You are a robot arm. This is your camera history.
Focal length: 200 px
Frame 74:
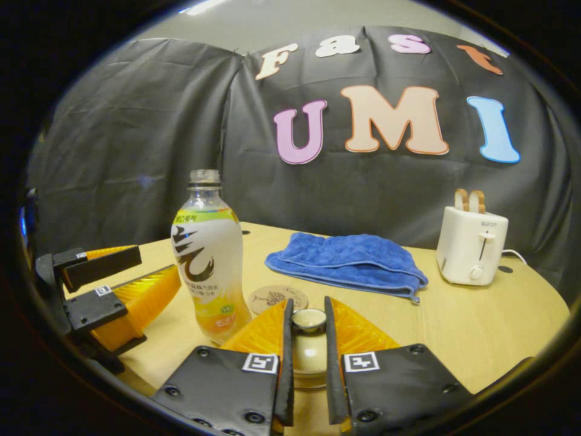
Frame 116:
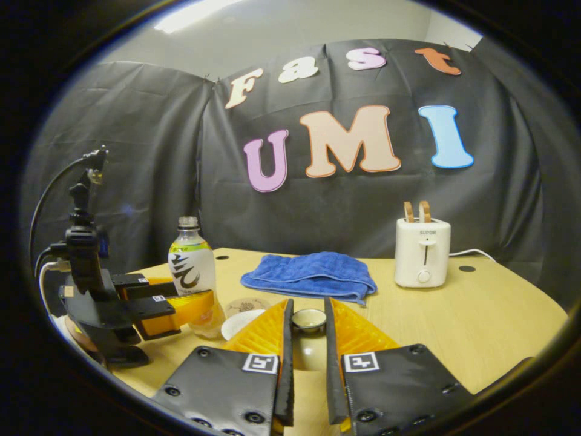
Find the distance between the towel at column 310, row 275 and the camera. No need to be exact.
44 cm

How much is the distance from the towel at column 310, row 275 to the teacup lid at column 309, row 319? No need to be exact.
33 cm

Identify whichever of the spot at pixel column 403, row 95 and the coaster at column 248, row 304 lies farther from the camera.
the spot at pixel column 403, row 95

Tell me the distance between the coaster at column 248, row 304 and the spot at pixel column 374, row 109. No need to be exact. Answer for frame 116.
85 cm

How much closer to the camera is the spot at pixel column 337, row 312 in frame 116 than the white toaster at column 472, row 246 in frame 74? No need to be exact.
12 cm

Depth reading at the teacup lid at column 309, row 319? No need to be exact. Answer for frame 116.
12 cm

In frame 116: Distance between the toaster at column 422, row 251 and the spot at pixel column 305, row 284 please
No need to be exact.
28 cm

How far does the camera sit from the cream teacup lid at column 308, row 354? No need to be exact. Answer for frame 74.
9 cm

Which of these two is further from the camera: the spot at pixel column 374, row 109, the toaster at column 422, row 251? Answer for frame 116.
the spot at pixel column 374, row 109

